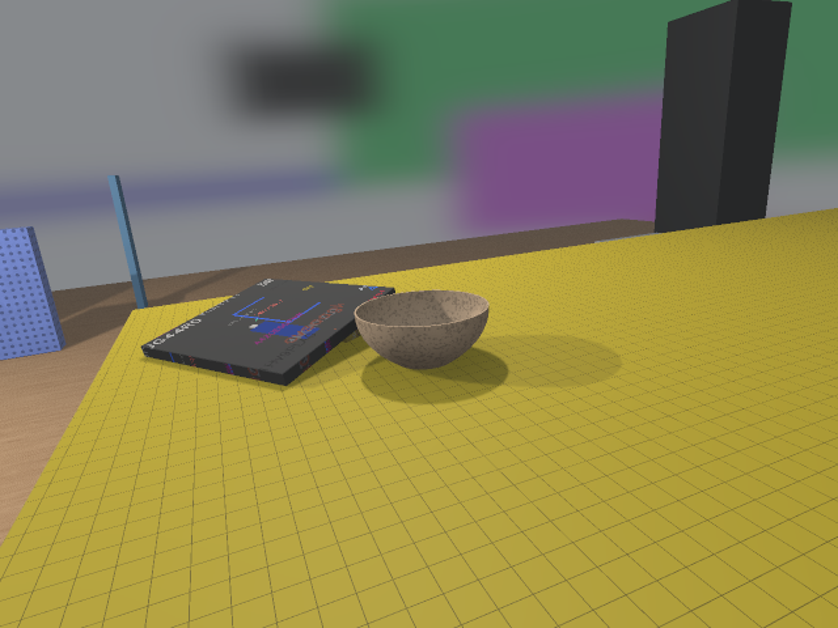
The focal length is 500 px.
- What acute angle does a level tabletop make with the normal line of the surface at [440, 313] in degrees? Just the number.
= 28
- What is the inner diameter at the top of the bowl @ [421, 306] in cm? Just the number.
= 10
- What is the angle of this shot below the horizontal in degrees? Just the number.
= 16
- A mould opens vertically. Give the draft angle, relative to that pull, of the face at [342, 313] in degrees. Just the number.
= 80
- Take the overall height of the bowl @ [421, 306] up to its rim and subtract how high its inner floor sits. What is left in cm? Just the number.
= 3
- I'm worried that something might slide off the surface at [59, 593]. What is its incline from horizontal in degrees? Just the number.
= 0
